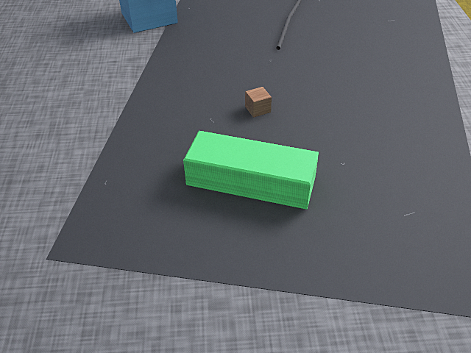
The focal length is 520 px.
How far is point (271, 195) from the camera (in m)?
0.450
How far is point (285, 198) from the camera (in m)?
0.448
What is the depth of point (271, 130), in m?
0.527
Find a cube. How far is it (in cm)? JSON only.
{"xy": [257, 101], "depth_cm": 53.0}
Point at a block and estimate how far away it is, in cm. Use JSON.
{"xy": [251, 168], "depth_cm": 43.9}
